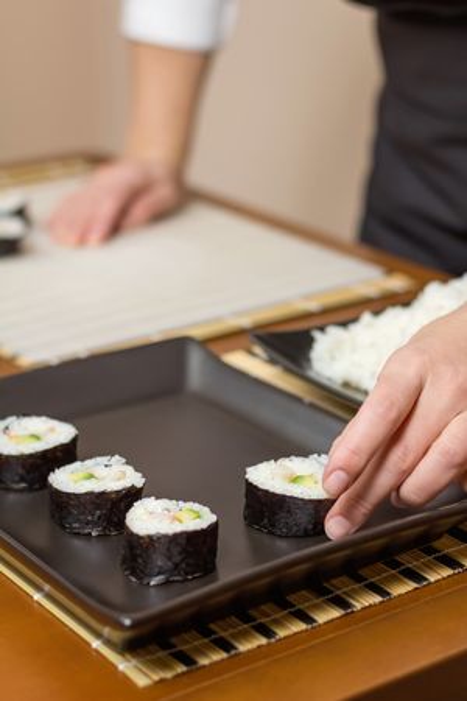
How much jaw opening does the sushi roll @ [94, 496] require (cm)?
4.9
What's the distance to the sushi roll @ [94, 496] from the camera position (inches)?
43.4
